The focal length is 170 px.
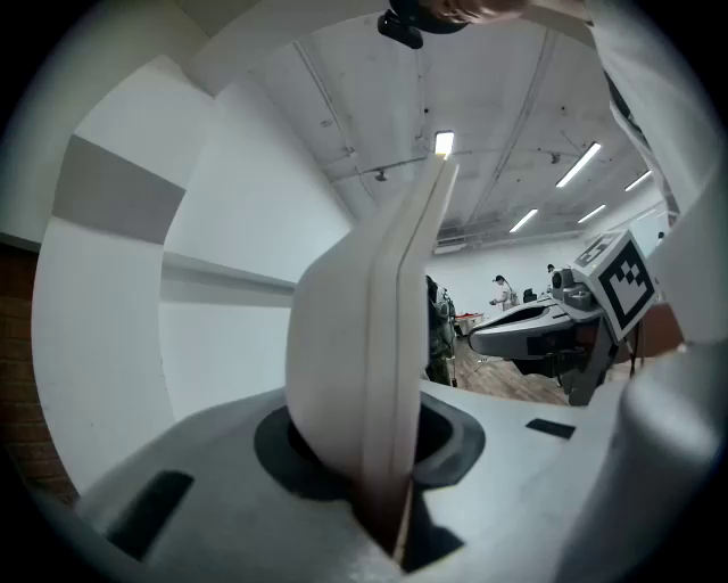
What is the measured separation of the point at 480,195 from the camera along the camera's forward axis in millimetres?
3112

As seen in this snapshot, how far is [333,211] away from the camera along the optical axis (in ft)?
7.06

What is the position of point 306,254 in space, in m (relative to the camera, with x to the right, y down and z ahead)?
(-0.479, -0.288, 1.340)

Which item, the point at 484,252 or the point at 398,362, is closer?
the point at 398,362

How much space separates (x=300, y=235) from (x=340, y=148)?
1.26 m

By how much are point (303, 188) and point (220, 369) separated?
1.54 metres

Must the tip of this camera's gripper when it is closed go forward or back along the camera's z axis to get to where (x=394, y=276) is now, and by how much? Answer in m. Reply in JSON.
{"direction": "back", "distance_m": 0.051}

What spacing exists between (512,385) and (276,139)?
3.75 m

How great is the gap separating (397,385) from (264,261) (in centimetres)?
102.0

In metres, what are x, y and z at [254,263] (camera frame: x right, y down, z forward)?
(-0.581, -0.137, 0.799)

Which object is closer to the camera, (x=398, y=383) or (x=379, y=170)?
(x=398, y=383)

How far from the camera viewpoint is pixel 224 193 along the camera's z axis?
61.9 cm

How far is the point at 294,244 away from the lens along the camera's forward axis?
1.18 m

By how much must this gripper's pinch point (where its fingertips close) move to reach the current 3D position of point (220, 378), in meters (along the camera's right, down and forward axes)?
(-0.698, 0.370, 0.503)

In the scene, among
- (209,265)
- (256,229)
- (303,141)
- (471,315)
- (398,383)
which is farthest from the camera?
(471,315)

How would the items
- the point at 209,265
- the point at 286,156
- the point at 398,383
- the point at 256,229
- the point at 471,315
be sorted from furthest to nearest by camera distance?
the point at 471,315 → the point at 286,156 → the point at 256,229 → the point at 209,265 → the point at 398,383

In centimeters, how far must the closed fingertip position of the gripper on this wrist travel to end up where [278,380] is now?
118.7

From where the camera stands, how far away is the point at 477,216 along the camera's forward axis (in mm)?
3954

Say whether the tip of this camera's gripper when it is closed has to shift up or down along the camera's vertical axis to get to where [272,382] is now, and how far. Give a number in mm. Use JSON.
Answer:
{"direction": "down", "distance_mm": 534}

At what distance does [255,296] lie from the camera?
0.96 meters

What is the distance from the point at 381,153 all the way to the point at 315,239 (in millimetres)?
1454

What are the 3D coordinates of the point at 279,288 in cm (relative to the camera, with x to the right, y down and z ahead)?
(-64.2, -0.8, 119.9)

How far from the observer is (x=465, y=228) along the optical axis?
4567 mm

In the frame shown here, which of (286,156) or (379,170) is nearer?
(286,156)

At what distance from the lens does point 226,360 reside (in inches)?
26.75

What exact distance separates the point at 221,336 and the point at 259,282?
1.403ft

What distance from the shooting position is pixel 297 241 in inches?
48.73
